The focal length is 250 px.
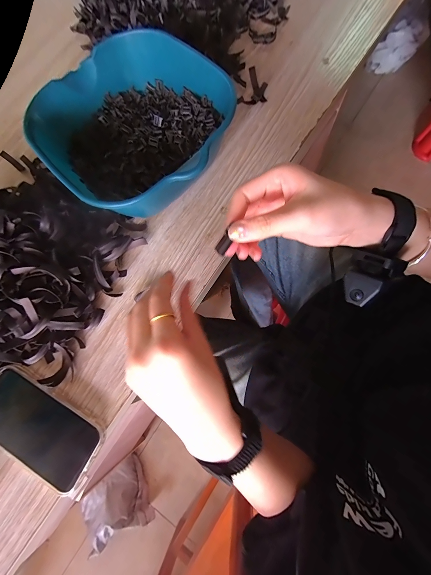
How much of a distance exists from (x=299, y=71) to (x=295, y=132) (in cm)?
11.0

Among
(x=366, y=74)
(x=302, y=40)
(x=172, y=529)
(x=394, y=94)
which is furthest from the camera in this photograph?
(x=366, y=74)

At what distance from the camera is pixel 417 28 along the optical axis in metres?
1.110

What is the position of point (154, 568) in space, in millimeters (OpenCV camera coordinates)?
(-218, 1010, 911)

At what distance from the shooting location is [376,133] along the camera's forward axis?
1.161m

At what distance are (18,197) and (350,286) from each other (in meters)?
0.436

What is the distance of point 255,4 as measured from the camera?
0.409m

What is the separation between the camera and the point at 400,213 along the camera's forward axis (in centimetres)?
21.8

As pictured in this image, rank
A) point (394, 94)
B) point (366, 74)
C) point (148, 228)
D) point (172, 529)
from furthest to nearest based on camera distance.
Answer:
point (366, 74), point (394, 94), point (172, 529), point (148, 228)

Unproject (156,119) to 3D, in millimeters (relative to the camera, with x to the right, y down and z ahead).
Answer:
(-78, -219, 332)

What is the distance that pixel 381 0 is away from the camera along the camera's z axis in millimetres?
402

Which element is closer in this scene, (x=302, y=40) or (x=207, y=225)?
(x=207, y=225)

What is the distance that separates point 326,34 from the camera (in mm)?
393

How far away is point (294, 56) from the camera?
388mm

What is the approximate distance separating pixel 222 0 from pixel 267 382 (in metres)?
0.616

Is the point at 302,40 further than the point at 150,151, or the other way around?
the point at 302,40

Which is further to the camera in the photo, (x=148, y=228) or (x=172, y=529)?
(x=172, y=529)

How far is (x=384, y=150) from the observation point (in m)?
1.175

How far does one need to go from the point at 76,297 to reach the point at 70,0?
0.607 meters

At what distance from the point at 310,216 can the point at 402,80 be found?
1.430 meters

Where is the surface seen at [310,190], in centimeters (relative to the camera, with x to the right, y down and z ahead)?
(7.3, -7.4, 19.4)

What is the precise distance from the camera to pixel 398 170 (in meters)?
1.174

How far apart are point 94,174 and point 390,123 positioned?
1.368 metres
